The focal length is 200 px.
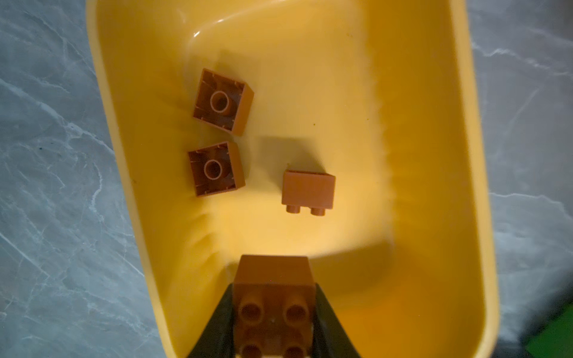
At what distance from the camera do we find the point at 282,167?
6.02 inches

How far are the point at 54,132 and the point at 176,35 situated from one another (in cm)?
14.6

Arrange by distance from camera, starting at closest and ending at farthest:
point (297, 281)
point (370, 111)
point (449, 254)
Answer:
point (297, 281) < point (449, 254) < point (370, 111)

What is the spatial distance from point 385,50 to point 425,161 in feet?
0.22

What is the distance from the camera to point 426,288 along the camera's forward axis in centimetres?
11.9

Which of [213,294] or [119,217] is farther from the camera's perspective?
[119,217]

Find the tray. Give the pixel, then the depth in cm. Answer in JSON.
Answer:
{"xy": [434, 155], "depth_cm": 10.0}

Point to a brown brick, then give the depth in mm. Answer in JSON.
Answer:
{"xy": [274, 305], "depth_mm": 70}

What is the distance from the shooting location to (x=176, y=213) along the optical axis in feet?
0.42

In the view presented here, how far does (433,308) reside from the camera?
0.11 metres

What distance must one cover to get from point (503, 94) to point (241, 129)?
181 mm

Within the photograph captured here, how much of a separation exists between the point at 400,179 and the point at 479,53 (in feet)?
0.32

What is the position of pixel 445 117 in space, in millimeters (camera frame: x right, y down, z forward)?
(77, -27, 90)

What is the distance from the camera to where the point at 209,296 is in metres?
0.14

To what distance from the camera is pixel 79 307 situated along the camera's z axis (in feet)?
0.63

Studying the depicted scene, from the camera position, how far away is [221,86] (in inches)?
5.30

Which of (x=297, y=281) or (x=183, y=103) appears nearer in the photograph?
(x=297, y=281)

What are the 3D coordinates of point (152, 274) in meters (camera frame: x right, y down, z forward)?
(-0.064, 0.046, 0.104)

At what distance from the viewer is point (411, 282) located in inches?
5.17
